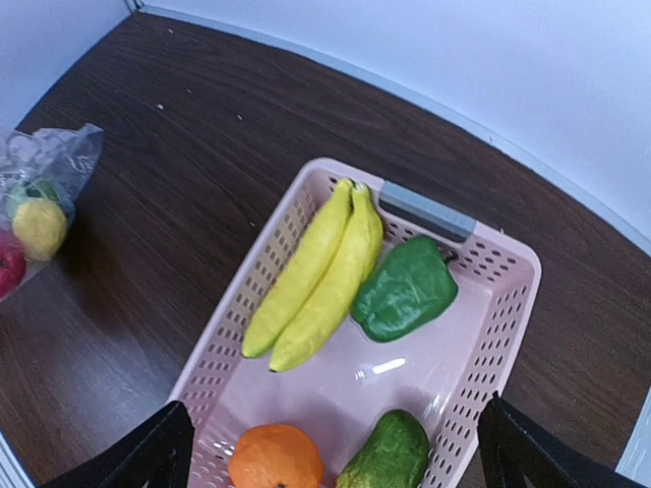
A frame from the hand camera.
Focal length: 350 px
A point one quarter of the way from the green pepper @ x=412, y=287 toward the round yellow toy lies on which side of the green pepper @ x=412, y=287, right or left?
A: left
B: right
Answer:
A
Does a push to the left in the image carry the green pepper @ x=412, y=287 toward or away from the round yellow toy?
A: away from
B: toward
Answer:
B
